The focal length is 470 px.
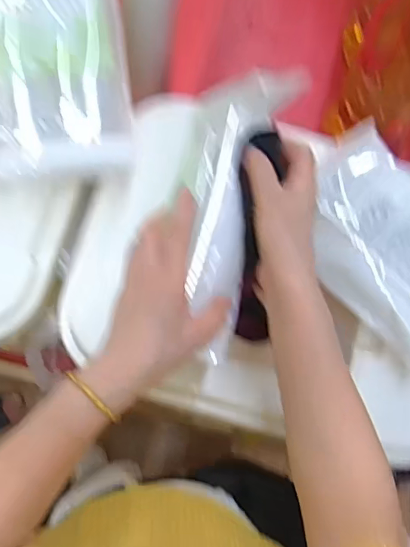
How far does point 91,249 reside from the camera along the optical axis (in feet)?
1.820

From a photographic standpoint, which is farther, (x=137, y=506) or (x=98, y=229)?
(x=98, y=229)

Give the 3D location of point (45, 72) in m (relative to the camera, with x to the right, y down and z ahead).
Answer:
(-0.152, -0.181, 0.495)

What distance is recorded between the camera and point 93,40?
0.509 meters

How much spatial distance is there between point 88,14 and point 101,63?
0.039 meters

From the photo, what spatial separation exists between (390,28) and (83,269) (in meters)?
0.402

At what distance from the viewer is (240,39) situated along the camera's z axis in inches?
29.33

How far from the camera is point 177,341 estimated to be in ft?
1.134

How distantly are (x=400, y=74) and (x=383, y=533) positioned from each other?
18.07 inches

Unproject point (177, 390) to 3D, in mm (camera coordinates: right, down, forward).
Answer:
(-30, 129, 495)

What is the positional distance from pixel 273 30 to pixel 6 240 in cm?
48.4

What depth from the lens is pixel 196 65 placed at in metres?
0.726

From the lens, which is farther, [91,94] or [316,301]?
[91,94]

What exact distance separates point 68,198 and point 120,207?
0.191 ft

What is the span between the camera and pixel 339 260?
49.1cm

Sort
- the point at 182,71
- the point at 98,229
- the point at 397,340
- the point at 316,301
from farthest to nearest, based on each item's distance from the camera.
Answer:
the point at 182,71 → the point at 98,229 → the point at 397,340 → the point at 316,301

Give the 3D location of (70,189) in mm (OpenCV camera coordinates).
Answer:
(-145, -83, 535)

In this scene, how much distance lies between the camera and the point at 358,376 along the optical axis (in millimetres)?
514

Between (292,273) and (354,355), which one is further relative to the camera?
(354,355)

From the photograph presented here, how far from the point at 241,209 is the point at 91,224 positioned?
22.0cm

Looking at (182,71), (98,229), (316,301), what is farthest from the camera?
(182,71)

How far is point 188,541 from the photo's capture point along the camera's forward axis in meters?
0.339

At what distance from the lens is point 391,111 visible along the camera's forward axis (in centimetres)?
59.2
